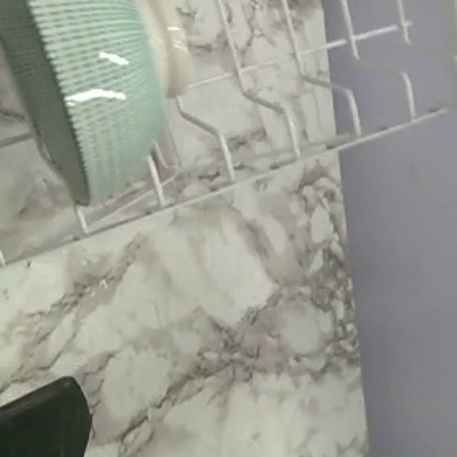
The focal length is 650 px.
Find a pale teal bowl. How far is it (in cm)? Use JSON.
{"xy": [81, 35], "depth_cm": 21.1}
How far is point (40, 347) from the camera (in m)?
0.34
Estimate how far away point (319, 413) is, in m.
0.65
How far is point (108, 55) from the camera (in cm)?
21.9
